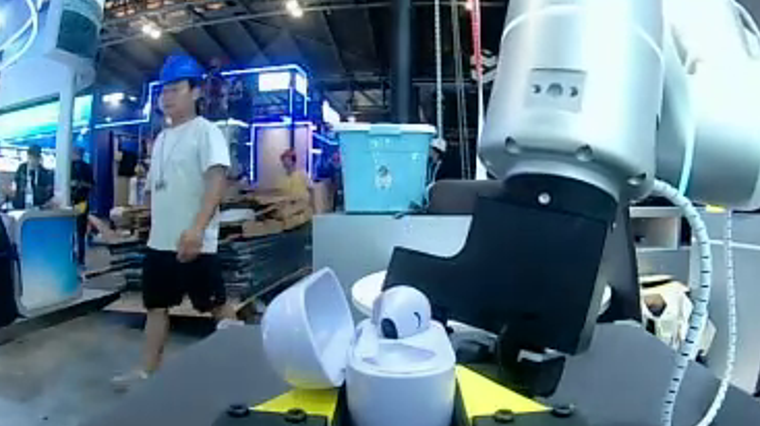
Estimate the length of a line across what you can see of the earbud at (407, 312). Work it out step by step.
Real size ≈ 1.4 cm
Edge pixels: (373, 312), (429, 312)
Size in pixels = 429 - 373 = 56 px
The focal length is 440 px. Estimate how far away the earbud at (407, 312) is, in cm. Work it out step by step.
Depth = focal length · real size / size in pixels = 440 · 1.4 / 56 = 11.0 cm
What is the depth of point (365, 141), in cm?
149.0
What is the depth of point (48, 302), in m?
2.352
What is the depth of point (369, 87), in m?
6.219
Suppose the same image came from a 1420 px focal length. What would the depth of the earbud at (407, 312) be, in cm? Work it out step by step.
Depth = focal length · real size / size in pixels = 1420 · 1.4 / 56 = 35.5 cm
